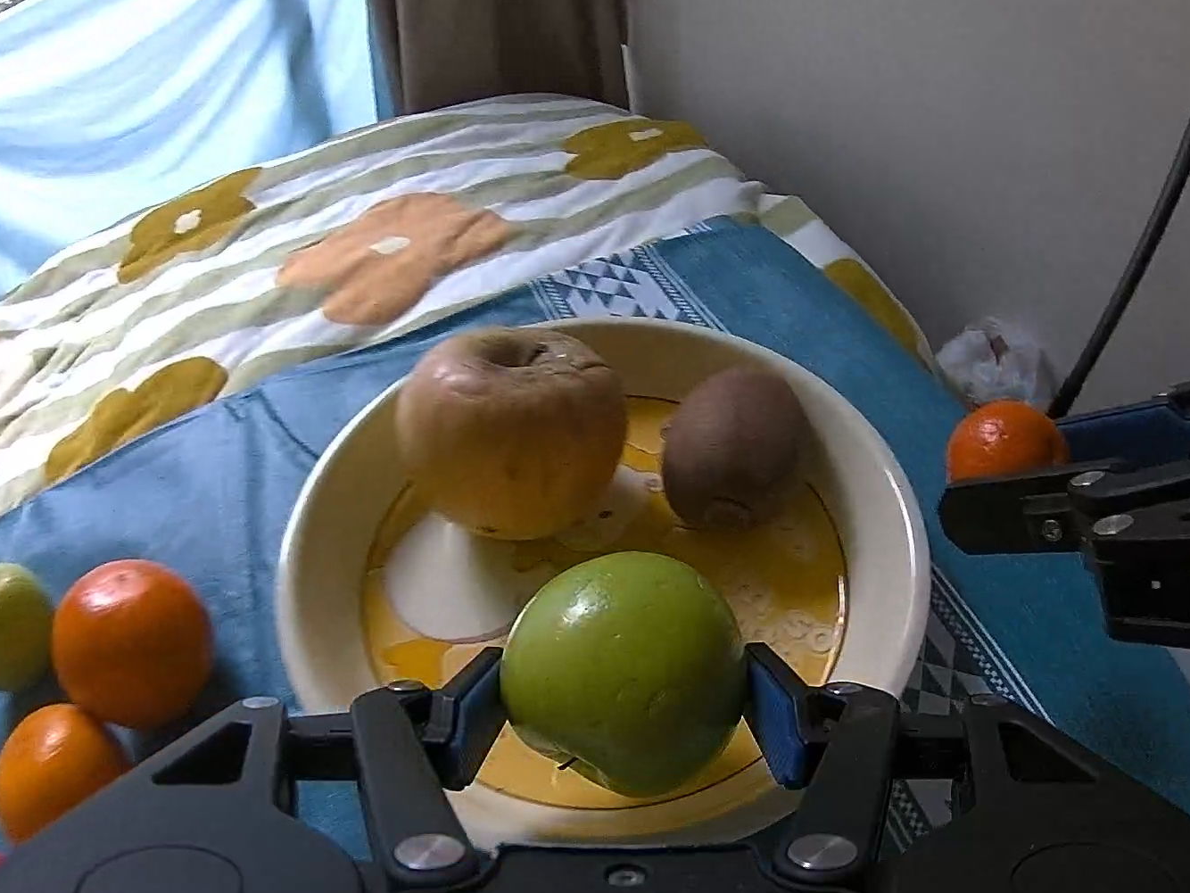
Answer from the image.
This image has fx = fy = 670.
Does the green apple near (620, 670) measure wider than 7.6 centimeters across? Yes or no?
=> no
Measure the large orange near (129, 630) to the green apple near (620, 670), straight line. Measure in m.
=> roughly 0.158 meters
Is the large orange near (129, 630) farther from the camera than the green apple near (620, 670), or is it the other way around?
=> the large orange
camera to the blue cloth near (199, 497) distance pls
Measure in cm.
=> roughly 25.0 centimeters
